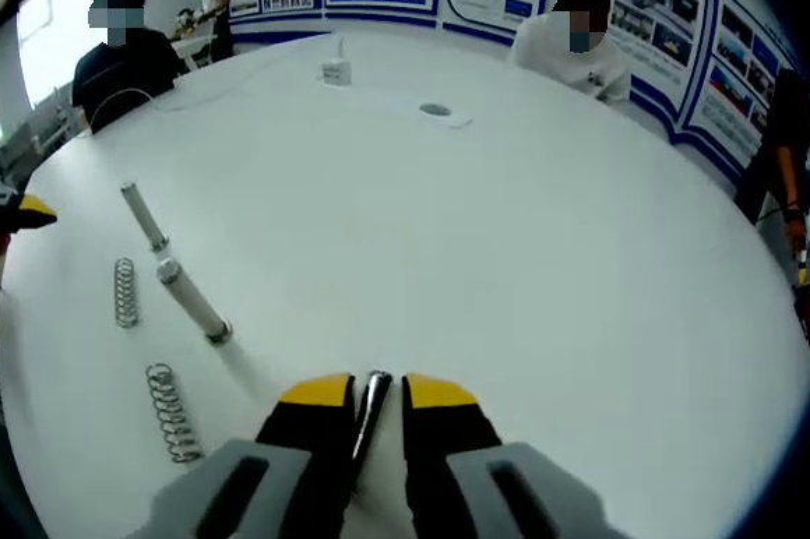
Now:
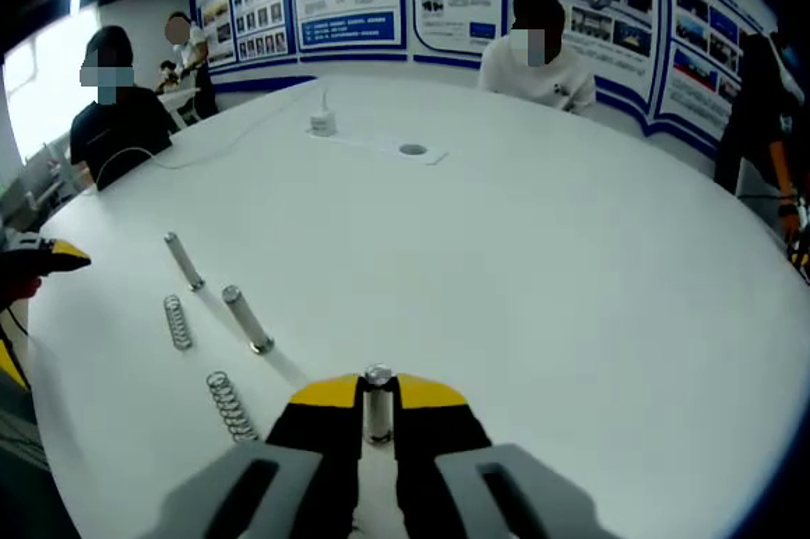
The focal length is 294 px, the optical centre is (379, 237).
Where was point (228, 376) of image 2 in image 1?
[172, 369]
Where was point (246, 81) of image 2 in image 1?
[267, 32]
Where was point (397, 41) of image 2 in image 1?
[428, 6]
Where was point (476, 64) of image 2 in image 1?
[508, 41]
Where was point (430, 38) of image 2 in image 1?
[463, 7]
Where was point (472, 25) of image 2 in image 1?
[508, 1]
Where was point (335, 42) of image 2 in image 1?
[363, 1]
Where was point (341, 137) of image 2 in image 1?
[356, 88]
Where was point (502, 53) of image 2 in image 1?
[538, 31]
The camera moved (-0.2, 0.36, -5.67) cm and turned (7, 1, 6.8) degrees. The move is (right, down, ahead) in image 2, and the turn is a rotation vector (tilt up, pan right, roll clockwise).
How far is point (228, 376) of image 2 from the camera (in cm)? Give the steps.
Same point in image 1: (172, 369)
Lens distortion: too large to triangulate
Depth ≈ 16.4 cm
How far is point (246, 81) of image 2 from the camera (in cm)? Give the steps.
Same point in image 1: (267, 32)
Lens distortion: too large to triangulate
Depth ≈ 309.5 cm
